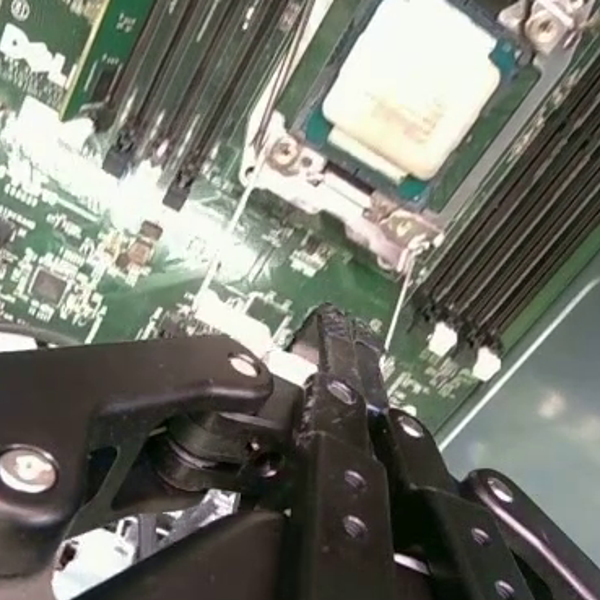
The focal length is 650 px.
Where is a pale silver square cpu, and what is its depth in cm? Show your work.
Pixel: (423, 98)
Edges: (353, 50), (472, 123)
Size in pixels = √((472 − 353)² + (123 − 50)²) = 140 px
True size ≈ 4.3 cm
Distance from the camera = focal length × true size ÷ size in pixels = 650 × 4.3 ÷ 140 = 20.0 cm
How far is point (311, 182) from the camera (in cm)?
20.8
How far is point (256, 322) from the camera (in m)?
0.243
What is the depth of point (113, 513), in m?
0.101
